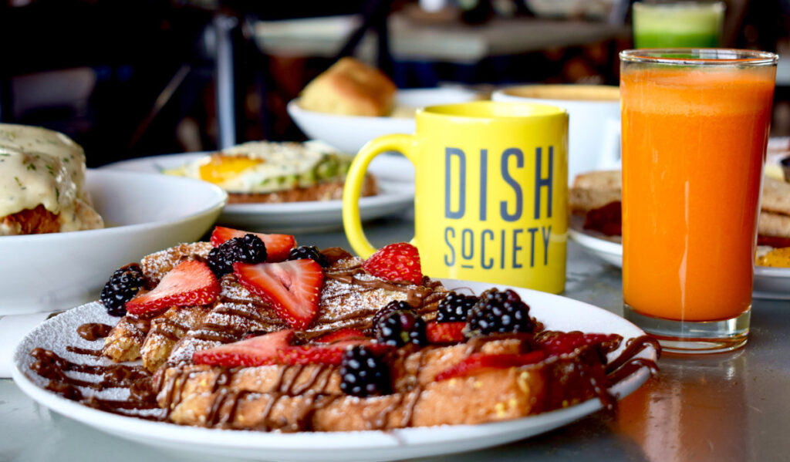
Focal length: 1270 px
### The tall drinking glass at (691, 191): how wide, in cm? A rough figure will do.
about 6 cm

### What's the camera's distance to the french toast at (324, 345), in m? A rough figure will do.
about 0.53 m

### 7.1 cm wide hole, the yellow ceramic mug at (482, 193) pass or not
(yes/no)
no

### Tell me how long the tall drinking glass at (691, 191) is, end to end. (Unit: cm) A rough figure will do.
about 14 cm

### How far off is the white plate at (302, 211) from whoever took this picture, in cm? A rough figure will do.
about 83 cm

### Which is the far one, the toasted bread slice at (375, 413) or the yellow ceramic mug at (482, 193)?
the yellow ceramic mug

